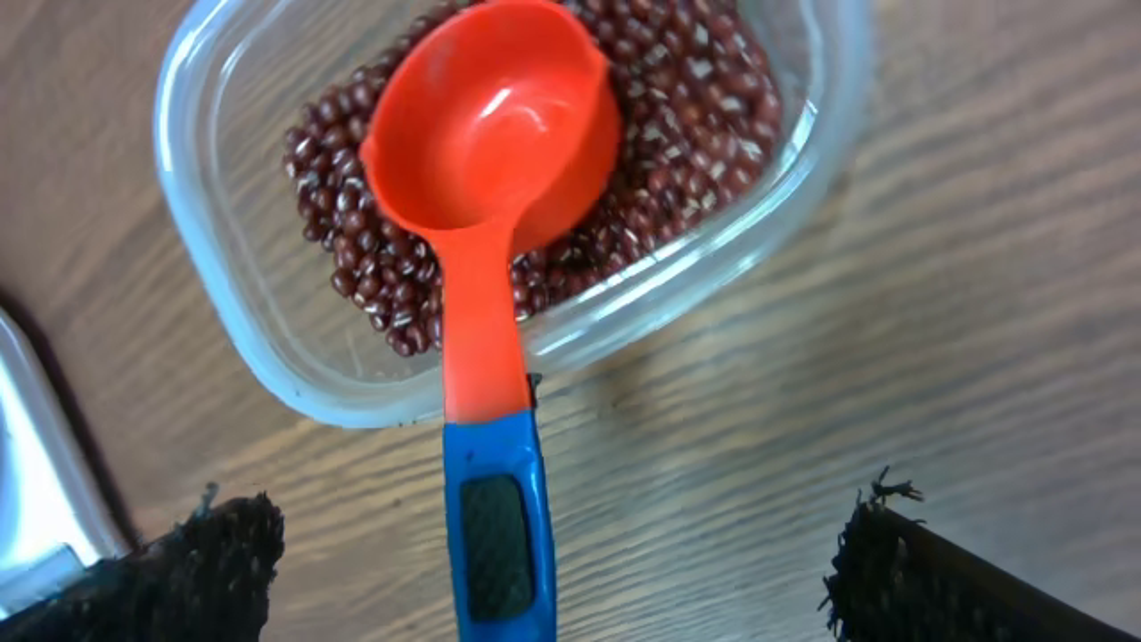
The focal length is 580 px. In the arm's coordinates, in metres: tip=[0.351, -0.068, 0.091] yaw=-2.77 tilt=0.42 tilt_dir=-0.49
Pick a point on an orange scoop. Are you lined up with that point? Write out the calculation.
Orange scoop: pixel (489, 148)
Going straight down, the gripper lands at: (653, 392)
Offset right in the picture ≈ -0.044 m
Offset up in the picture ≈ 0.074 m
Picture right, in the arm's axes = (cos(yaw), sin(yaw)) = (cos(-2.77), sin(-2.77)) = (-0.932, -0.363)
Picture up, in the arm's axes = (-sin(yaw), cos(yaw)) = (0.363, -0.932)
Move = offset right × picture right + offset up × picture up = -0.044 × (-0.932, -0.363) + 0.074 × (0.363, -0.932) = (0.068, -0.053) m
Goal = tip + move = (0.351, -0.068) + (0.068, -0.053) = (0.419, -0.121) m
Distance to move = √(0.068² + (-0.053)²) = 0.086 m
Lined up (within 0.02 m)? 0.086 ≥ 0.02, so no
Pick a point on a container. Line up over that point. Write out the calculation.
Container: pixel (259, 52)
Going straight down, the gripper lands at: (653, 392)
Offset right in the picture ≈ -0.096 m
Offset up in the picture ≈ 0.096 m
Picture right, in the arm's axes = (cos(yaw), sin(yaw)) = (cos(-2.77), sin(-2.77)) = (-0.932, -0.363)
Picture up, in the arm's axes = (-sin(yaw), cos(yaw)) = (0.363, -0.932)
Move = offset right × picture right + offset up × picture up = -0.096 × (-0.932, -0.363) + 0.096 × (0.363, -0.932) = (0.124, -0.055) m
Goal = tip + move = (0.351, -0.068) + (0.124, -0.055) = (0.475, -0.123) m
Distance to move = √(0.124² + (-0.055)²) = 0.136 m
Lined up before moving (within 0.02 m)? 0.136 ≥ 0.02, so no
